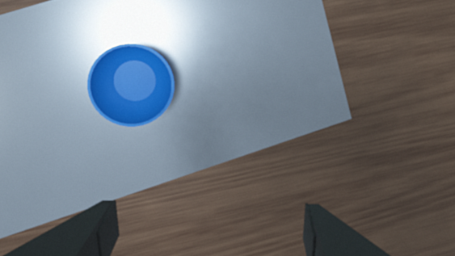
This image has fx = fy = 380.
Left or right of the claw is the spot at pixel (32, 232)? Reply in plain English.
Relative to the end effector, the spot at pixel (32, 232) falls on the left.

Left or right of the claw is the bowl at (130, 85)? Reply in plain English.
Relative to the end effector, the bowl at (130, 85) falls on the left.

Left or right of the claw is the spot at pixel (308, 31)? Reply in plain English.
Relative to the end effector, the spot at pixel (308, 31) falls on the right.

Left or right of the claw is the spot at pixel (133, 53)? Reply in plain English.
Relative to the end effector, the spot at pixel (133, 53) falls on the left.

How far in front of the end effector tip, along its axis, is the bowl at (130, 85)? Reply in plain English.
Only counting the approach direction, the bowl at (130, 85) is forward of the fingertip plane by 31.0 centimeters.

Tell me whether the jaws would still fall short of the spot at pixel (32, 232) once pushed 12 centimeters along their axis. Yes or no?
yes

